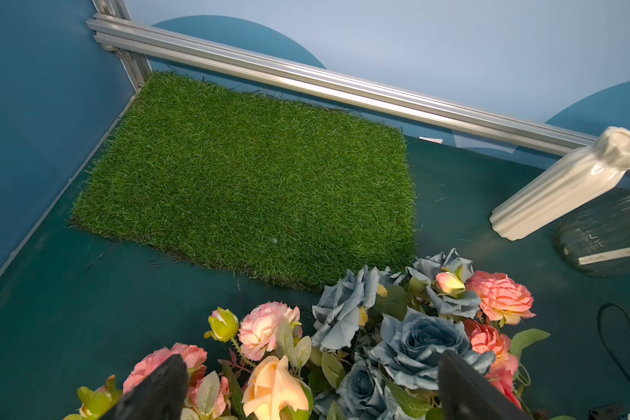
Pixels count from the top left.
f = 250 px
[INFO] the white ribbed vase at [587, 172] offset from the fingertips along pointing direction (centimeters): 22.2
[INFO] gap fingertips the green stem at [234, 341] (centimeters): 19.5
[INFO] the white ribbed vase at [587, 172] left/right of gripper: right
